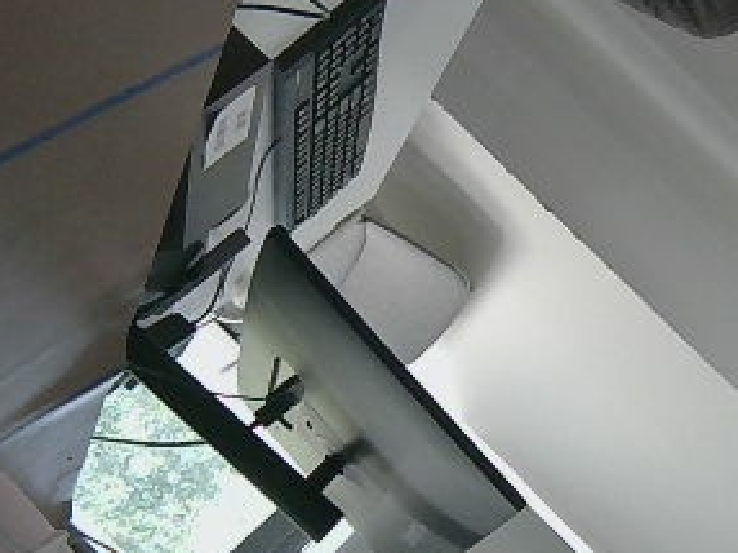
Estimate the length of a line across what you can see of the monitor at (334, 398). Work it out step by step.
Real size ≈ 30.7 cm
Endpoints: (249, 304), (466, 546)
Size in the image = sqrt((466 - 249)^2 + (546 - 304)^2) = 325 px
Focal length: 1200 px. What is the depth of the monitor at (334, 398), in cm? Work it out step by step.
Distance from the camera = focal length * real size / size in the image = 1200 * 30.7 / 325 = 113.4 cm
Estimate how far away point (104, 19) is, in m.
0.614
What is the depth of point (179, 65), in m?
0.717
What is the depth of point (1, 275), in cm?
74.4
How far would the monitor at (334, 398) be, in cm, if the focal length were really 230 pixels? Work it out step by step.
Distance from the camera = focal length * real size / size in the image = 230 * 30.7 / 325 = 21.7 cm
